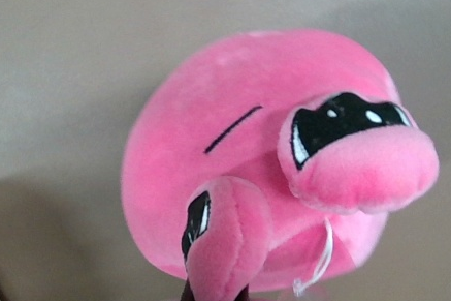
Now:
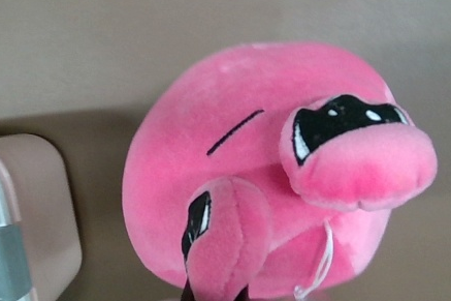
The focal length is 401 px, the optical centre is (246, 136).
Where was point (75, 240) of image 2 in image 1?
out of view
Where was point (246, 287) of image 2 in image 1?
on the gripper
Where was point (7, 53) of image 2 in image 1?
out of view
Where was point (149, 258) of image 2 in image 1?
moved
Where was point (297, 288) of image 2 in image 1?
moved
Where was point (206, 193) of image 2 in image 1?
moved
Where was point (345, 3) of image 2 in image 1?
[232, 8]
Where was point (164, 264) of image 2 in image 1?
moved
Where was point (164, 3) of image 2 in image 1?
[29, 48]
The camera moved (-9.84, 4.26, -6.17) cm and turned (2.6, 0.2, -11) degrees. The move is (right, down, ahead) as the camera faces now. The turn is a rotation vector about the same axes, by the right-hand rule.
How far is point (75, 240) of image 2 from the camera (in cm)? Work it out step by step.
Same point in image 1: out of view, so can't triangulate
Estimated depth: about 47.6 cm
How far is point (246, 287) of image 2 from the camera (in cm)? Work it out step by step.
Same point in image 1: it moves with the camera, so can't triangulate
Estimated depth: about 13.6 cm
